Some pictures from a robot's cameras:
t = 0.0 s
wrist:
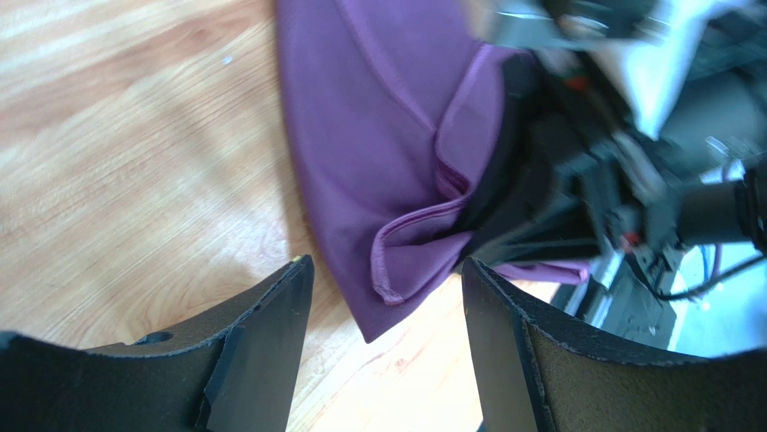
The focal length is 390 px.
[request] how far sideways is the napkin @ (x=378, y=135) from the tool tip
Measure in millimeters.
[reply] 6 mm to the left
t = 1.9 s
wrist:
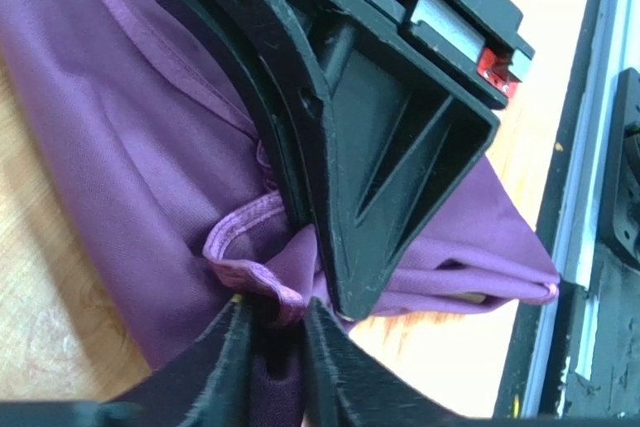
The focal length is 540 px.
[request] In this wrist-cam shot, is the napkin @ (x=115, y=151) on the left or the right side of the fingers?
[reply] Left
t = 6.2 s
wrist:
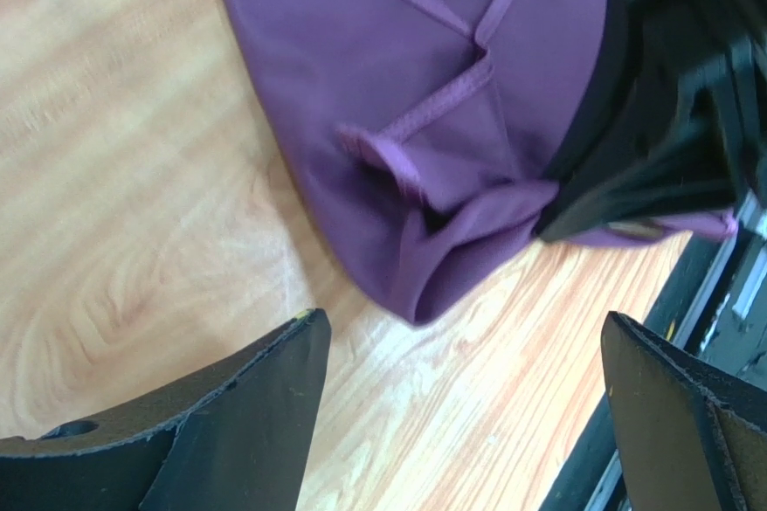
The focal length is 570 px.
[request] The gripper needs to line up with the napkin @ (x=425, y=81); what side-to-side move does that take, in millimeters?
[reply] 18 mm to the left
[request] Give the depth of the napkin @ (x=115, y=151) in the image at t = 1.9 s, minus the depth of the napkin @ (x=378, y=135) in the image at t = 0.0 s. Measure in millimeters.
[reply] -64 mm
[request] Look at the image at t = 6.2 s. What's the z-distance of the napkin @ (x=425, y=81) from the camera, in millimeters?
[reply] 239 mm
